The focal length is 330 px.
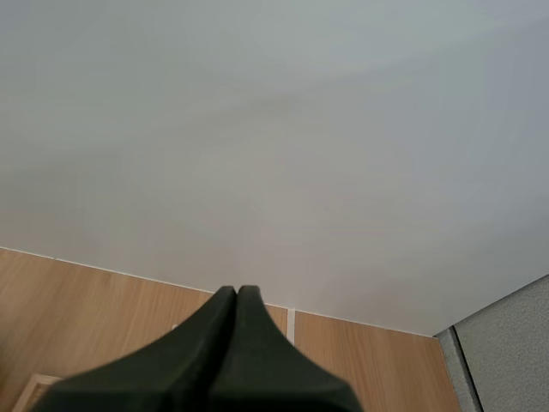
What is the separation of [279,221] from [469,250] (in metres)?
0.23

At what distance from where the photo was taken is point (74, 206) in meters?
0.38

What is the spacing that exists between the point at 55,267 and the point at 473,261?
1.805 feet

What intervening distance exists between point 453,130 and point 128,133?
0.28m

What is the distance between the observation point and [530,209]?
0.32m

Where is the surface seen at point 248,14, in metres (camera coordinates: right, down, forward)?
(-0.018, -0.127, 0.214)

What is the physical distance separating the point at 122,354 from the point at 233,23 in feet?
1.29

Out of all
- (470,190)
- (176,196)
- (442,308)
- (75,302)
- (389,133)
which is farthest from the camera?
(442,308)

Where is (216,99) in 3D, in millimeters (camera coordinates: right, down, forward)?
(-47, -87, 262)

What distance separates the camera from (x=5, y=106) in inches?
11.02

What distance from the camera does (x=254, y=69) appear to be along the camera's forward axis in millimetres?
241

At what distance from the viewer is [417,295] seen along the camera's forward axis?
0.47 meters

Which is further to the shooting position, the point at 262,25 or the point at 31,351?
the point at 31,351

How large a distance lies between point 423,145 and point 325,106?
0.09 m

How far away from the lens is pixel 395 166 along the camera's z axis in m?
0.30

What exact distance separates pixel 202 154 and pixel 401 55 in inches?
7.14

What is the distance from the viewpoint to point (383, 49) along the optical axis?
8.83 inches

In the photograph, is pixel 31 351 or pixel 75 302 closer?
pixel 31 351

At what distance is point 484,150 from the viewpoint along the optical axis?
0.913 ft

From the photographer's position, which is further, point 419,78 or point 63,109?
point 63,109

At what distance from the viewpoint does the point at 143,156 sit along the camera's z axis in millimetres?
312

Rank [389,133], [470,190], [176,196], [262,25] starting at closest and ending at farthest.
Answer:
[262,25]
[389,133]
[470,190]
[176,196]

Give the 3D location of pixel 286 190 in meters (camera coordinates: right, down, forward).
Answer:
(0.009, -0.019, 0.332)
